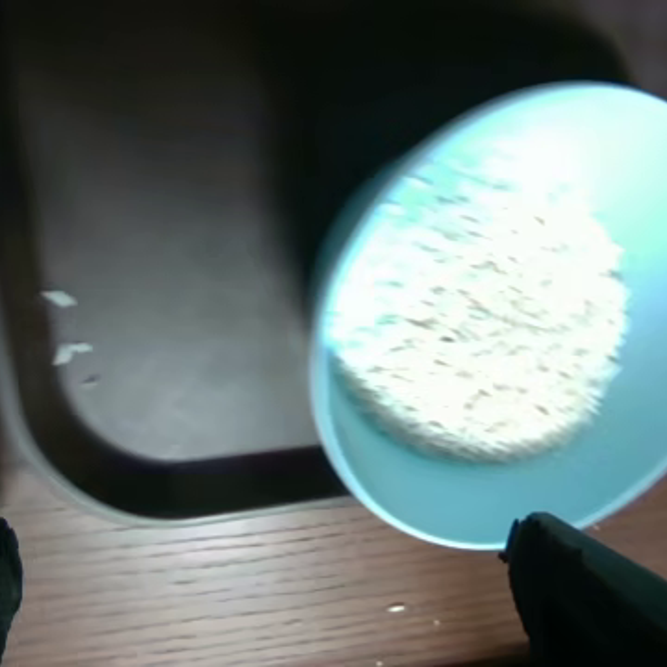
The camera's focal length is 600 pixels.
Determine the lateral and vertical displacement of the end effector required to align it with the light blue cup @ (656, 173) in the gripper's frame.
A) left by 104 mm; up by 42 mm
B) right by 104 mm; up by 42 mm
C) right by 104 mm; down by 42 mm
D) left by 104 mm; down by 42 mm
B) right by 104 mm; up by 42 mm
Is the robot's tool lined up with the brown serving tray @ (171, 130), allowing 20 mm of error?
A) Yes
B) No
B) No
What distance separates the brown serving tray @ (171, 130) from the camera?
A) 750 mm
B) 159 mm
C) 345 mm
B) 159 mm
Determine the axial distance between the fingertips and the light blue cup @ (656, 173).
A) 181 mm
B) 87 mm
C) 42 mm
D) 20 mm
B) 87 mm
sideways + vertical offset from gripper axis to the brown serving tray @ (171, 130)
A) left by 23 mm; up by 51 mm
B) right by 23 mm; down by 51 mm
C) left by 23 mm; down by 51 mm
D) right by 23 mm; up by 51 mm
A) left by 23 mm; up by 51 mm
